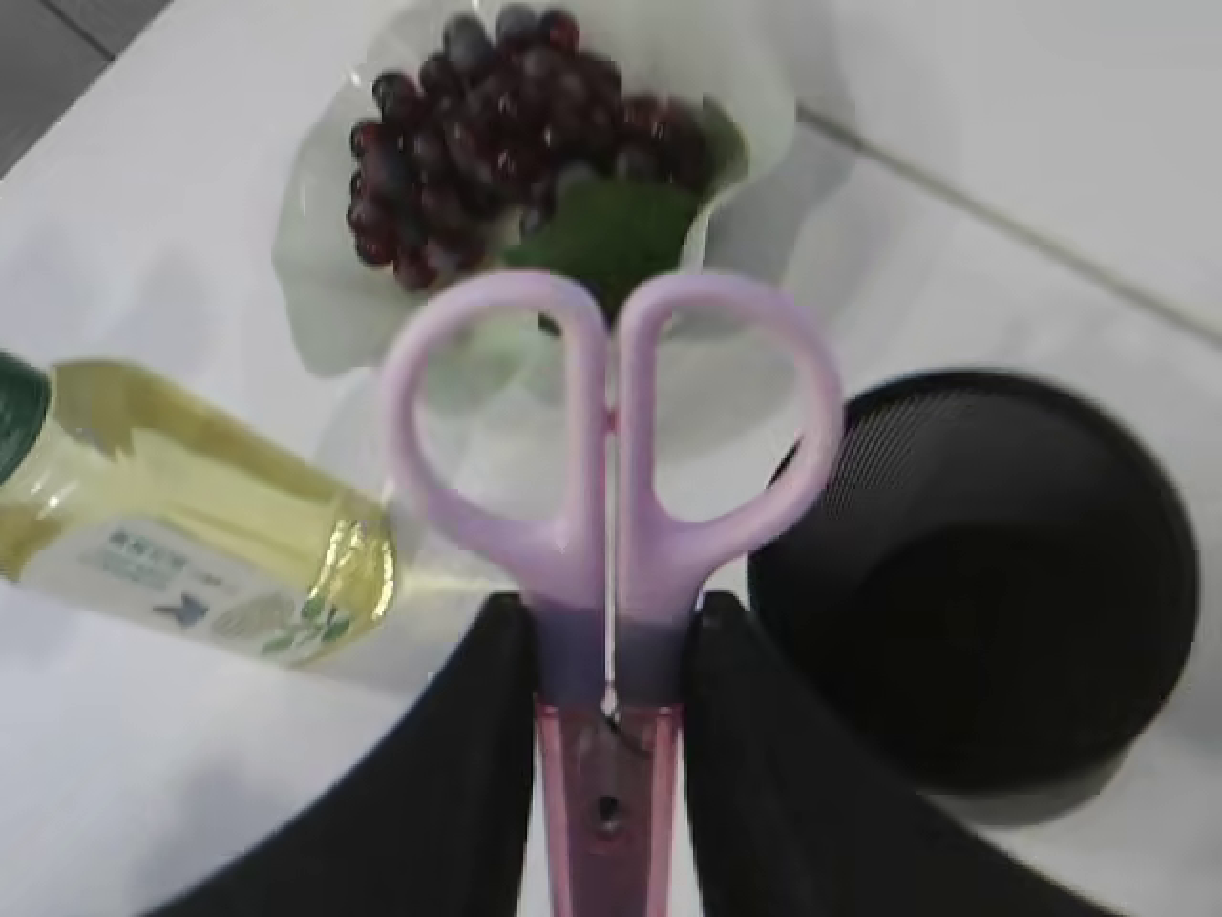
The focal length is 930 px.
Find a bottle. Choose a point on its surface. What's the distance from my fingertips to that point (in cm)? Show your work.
Where the fingertips would meet: at (606, 618), depth ≈ 12.1 cm
Bottle: at (174, 528), depth ≈ 27.5 cm
Forward = object depth - fingertip depth = 27.5 - 12.1 = 15.4 cm
Right of the fingertips ≈ -12.7 cm
Down from the fingertips ≈ 0.6 cm
Straight-line distance = √(forward² + right² + down²) = √(15.4² + (-12.7)² + 0.6²) = 20.0 cm
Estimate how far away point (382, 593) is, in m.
0.360
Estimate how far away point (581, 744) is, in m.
0.120
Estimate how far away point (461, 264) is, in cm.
39.7
